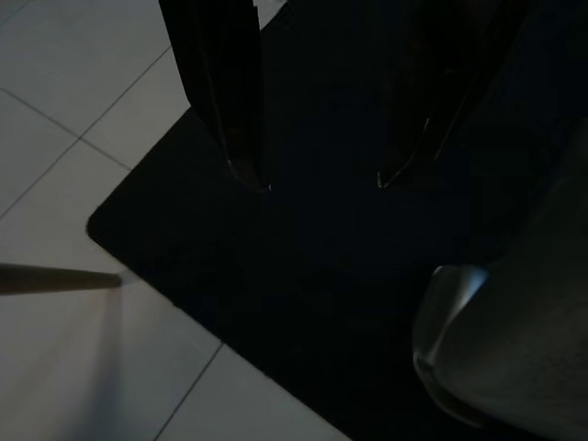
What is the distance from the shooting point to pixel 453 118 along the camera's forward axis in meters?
0.076

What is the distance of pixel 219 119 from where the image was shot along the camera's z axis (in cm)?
7.6

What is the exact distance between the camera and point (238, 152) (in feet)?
0.274

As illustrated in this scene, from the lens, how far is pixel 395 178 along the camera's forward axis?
0.095m

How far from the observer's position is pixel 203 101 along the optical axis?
2.95 inches

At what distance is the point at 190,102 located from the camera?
0.079 metres

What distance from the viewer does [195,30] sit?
0.213ft
